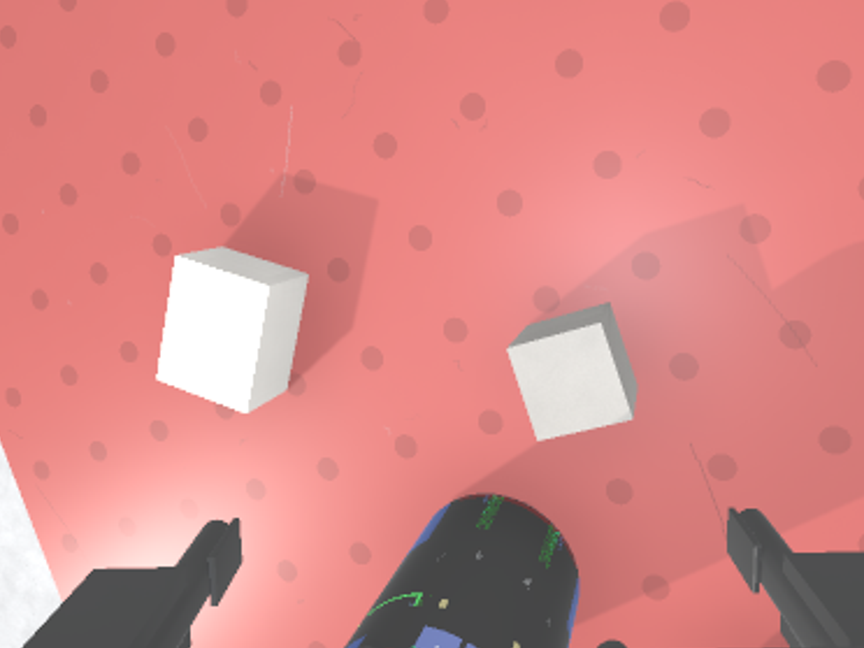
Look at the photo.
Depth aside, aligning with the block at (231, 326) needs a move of 4.2 inches to the left and 0.3 inches up.
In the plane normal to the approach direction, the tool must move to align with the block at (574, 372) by 1.3 inches to the right and 0.2 inches up.
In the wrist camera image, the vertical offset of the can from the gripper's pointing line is 2.6 inches down.
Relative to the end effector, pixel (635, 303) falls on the right.
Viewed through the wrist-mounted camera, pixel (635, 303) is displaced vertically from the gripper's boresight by 0.9 inches up.
